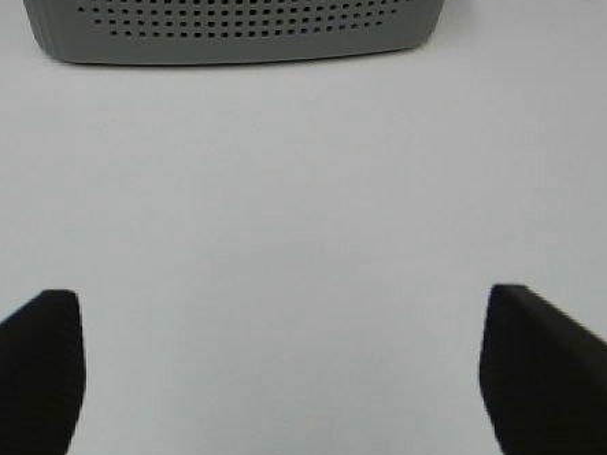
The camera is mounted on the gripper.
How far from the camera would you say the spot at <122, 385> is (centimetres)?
37.7 centimetres

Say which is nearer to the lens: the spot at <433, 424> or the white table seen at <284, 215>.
the spot at <433, 424>

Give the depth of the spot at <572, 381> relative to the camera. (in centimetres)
9.4 centimetres

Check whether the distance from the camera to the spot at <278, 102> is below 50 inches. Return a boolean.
true

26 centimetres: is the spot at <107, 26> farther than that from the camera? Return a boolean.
true

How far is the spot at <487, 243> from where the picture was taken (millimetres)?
457 millimetres

